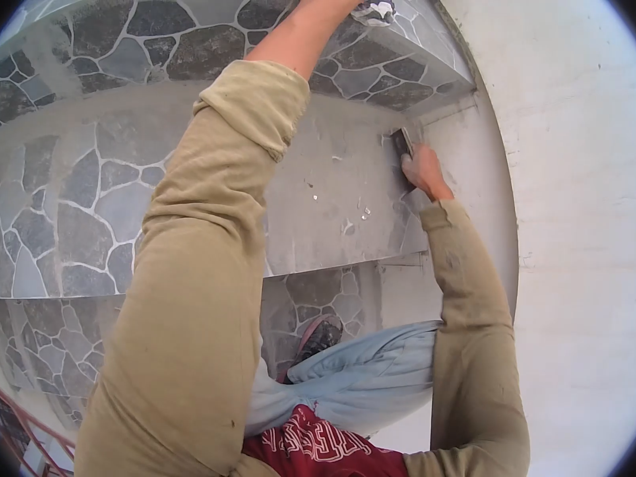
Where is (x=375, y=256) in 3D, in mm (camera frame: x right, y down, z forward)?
(117, 36, 490)

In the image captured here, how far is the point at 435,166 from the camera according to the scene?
0.413m

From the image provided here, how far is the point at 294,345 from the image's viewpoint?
0.632 metres

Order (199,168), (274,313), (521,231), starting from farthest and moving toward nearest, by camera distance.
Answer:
(274,313)
(521,231)
(199,168)

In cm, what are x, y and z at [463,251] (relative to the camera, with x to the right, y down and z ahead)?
(23.1, 2.0, 34.3)

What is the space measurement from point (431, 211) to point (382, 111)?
11.36 inches

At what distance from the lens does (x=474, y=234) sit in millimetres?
336

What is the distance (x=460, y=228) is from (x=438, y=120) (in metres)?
0.305

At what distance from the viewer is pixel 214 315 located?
4.75 inches

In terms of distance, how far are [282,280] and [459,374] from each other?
0.479 metres

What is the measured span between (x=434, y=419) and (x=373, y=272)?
1.750 feet

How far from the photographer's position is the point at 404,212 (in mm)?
538

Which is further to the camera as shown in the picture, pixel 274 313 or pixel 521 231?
pixel 274 313

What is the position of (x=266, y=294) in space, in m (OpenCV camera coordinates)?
(-0.135, 0.145, 0.622)

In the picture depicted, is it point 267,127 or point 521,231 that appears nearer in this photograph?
point 267,127

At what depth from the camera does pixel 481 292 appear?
1.010ft

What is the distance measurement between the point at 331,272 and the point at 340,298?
83 mm

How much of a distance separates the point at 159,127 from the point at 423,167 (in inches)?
17.42

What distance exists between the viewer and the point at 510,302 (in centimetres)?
34.6

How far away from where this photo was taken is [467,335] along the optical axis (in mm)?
287

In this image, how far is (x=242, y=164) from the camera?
16.8 cm

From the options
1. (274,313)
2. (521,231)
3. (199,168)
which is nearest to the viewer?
(199,168)

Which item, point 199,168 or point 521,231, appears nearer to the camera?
point 199,168
